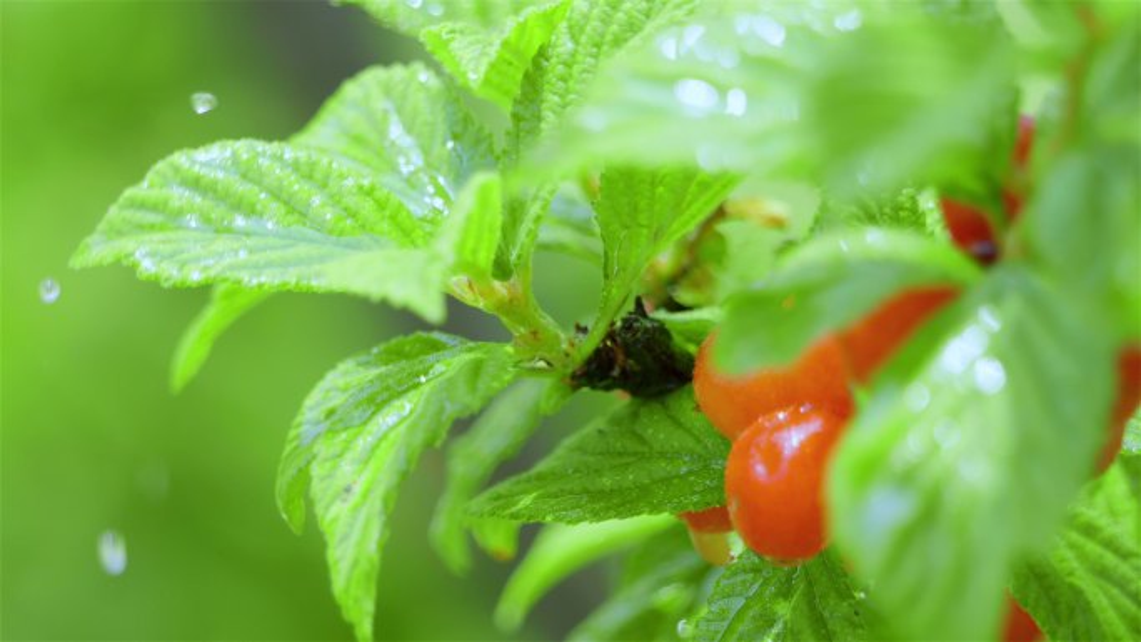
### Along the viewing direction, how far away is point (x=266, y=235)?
15cm

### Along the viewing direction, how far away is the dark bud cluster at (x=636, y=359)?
17cm

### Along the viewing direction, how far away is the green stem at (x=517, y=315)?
16cm

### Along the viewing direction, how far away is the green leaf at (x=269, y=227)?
15cm

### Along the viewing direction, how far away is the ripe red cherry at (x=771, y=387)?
15cm

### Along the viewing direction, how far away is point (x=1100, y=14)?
12cm

